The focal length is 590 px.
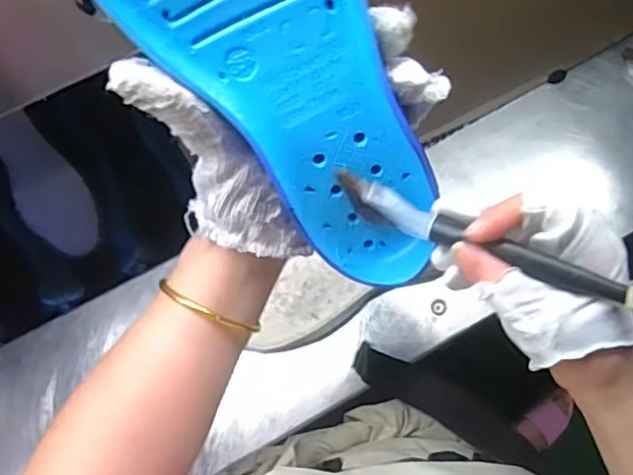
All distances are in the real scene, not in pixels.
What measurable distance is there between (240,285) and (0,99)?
52.0cm

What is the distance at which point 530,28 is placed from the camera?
580 millimetres

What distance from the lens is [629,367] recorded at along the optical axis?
0.266 meters

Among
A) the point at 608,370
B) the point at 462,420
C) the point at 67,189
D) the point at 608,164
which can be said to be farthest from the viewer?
the point at 67,189

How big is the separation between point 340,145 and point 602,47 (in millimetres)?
552

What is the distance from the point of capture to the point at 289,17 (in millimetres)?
270

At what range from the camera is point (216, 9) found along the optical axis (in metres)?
0.265

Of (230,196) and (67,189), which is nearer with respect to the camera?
(230,196)

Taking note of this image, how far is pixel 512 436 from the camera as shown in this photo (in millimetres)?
433

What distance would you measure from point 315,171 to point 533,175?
45.5 centimetres

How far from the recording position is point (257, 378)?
0.990 m

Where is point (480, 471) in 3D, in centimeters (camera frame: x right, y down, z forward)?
(9.4, 13.3, 31.9)

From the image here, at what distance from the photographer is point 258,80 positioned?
0.283m

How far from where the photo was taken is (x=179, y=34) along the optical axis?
26.7 centimetres

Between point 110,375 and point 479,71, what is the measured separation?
1.541ft

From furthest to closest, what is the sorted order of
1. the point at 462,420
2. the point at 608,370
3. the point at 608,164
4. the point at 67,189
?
the point at 67,189, the point at 608,164, the point at 462,420, the point at 608,370

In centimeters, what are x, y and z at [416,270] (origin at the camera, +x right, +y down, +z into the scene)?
(5.8, 1.8, 32.7)

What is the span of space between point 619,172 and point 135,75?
0.611 meters

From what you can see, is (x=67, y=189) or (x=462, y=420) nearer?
(x=462, y=420)

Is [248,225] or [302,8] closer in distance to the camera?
[302,8]

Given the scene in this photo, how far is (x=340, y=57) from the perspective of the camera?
0.920 ft

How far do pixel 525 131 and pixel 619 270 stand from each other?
0.470m

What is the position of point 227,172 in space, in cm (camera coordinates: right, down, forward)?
(-3.9, -3.1, 30.2)
